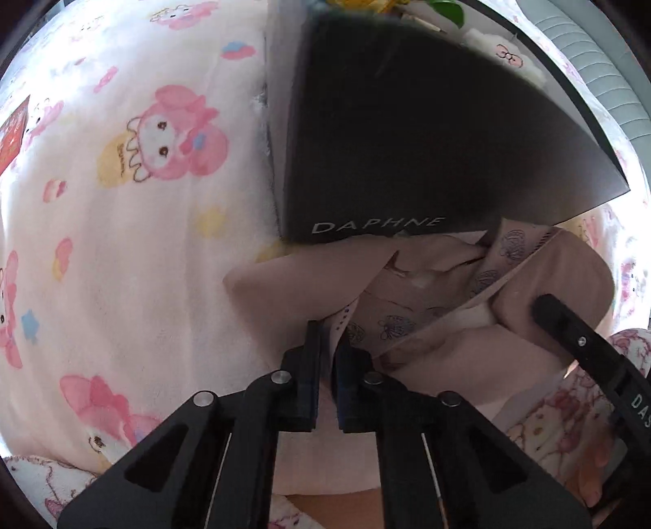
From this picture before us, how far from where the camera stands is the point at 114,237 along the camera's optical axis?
104 mm

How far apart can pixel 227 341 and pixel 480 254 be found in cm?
15.3

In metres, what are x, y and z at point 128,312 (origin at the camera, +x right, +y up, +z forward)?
(-0.102, -0.024, 0.100)

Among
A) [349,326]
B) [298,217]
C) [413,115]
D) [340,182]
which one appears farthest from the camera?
[349,326]

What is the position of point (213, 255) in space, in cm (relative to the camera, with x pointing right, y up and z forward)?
(-5.6, 0.6, 11.9)

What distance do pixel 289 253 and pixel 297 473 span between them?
4.73 inches

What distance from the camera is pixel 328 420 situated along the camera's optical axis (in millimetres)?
108

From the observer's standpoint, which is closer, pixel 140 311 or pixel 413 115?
pixel 413 115

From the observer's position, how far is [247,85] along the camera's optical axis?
0.139 meters

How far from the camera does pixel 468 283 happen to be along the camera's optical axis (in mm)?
132

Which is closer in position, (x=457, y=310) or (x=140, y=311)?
(x=140, y=311)

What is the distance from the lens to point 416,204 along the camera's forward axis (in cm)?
10.1

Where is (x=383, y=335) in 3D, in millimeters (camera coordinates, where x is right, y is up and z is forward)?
(31, -36, 124)

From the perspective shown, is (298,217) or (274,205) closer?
(298,217)

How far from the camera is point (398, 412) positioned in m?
0.061

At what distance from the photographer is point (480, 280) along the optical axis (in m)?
0.125

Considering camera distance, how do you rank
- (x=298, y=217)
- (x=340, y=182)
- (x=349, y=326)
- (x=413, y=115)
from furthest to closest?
(x=349, y=326) → (x=298, y=217) → (x=340, y=182) → (x=413, y=115)

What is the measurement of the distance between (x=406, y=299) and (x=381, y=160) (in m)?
0.087

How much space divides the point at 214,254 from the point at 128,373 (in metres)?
0.082

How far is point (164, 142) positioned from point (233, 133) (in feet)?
0.153

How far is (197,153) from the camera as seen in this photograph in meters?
0.124

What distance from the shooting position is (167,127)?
0.120m

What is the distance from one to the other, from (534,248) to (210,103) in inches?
8.66
